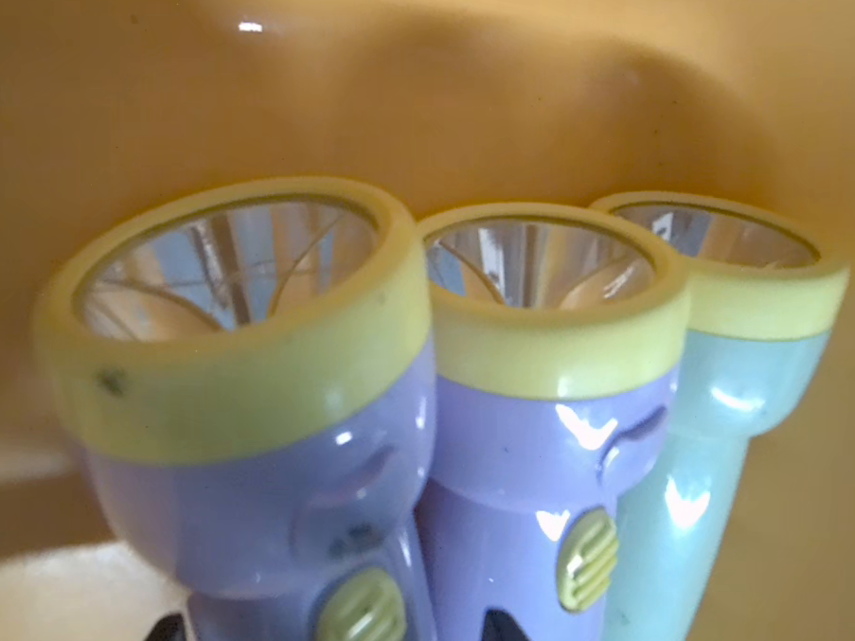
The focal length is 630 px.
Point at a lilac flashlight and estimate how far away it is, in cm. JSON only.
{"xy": [236, 356], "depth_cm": 5.9}
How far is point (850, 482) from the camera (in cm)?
13.0
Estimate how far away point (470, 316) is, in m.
0.086
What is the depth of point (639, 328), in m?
0.086
